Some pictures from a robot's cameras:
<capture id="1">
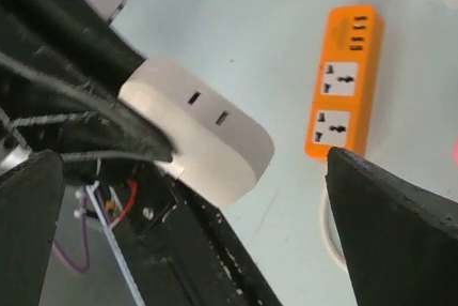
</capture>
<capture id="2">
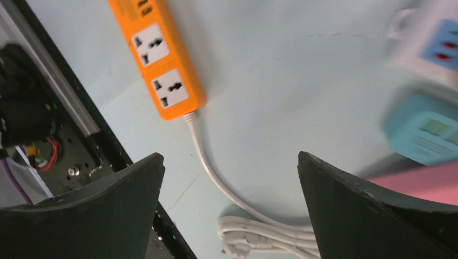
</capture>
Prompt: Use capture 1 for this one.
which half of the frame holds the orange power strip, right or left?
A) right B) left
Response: A)

